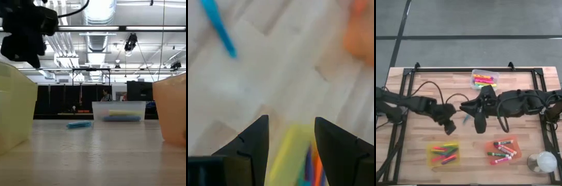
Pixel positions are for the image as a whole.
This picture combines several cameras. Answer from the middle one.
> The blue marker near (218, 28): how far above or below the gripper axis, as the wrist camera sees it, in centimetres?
up 6.2 cm
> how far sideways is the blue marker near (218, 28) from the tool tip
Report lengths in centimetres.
left 8.4 cm
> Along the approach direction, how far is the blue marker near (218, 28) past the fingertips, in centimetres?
11.9 cm
